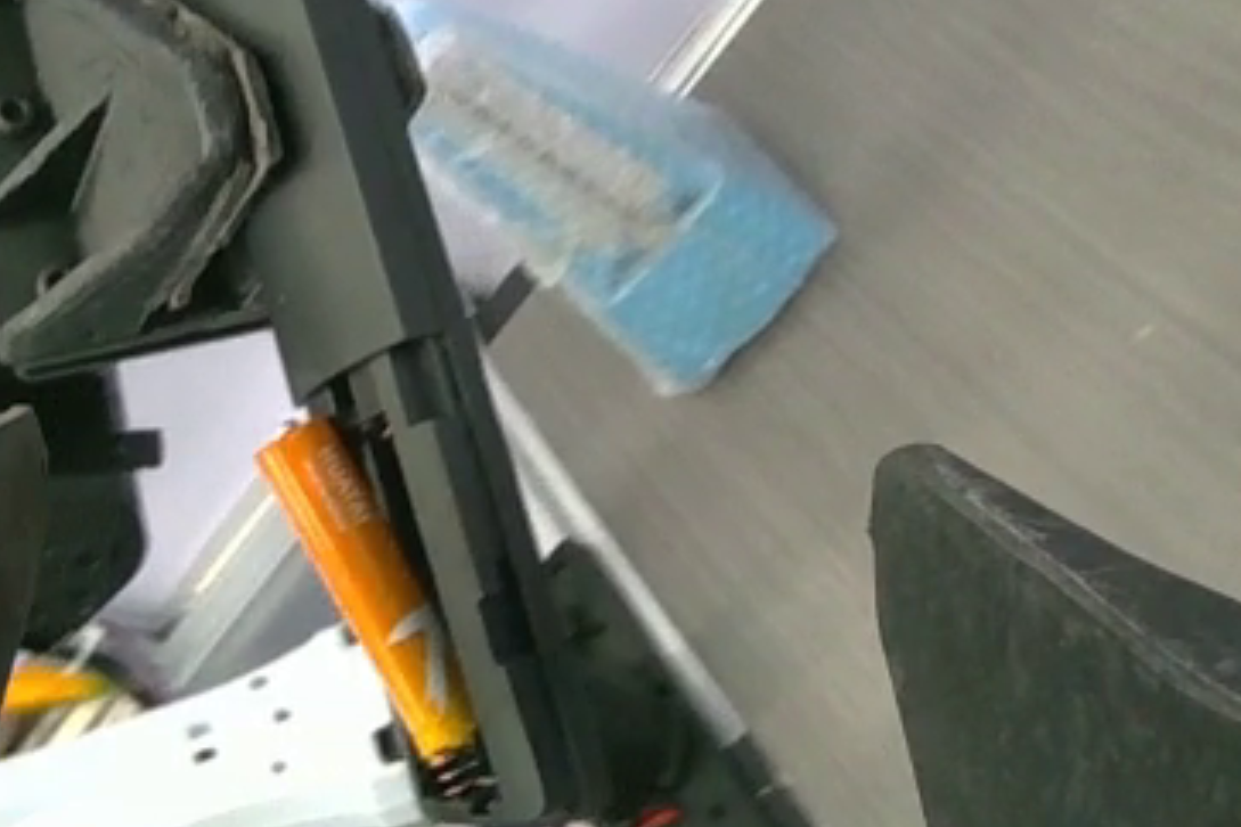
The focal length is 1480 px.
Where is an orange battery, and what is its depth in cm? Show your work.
Pixel: (374, 579)
Opposite edges: (292, 431), (463, 750)
Size in the image = √((463 − 292)² + (750 − 431)²) = 362 px
Physical size ≈ 4.3 cm
Depth = focal length × physical size / size in the image = 1480 × 4.3 / 362 = 17.6 cm
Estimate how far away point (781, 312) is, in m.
0.650
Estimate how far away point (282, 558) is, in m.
0.848
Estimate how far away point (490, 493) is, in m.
0.167
